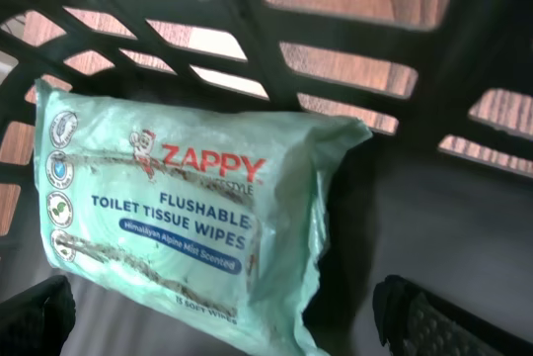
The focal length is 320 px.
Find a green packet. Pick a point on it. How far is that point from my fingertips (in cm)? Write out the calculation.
Where the fingertips would meet: at (226, 292), depth ≈ 9.5 cm
Green packet: at (184, 189), depth ≈ 10.1 cm
Ahead = object depth - fingertip depth = 10.1 - 9.5 = 0.6 cm
Right of the fingertips ≈ -1.3 cm
Down from the fingertips ≈ -3.0 cm
Straight-line distance = √(ahead² + right² + down²) = √(0.6² + (-1.3)² + (-3.0)²) = 3.3 cm
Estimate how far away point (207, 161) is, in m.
0.095
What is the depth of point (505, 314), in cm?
8.7
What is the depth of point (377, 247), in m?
0.101
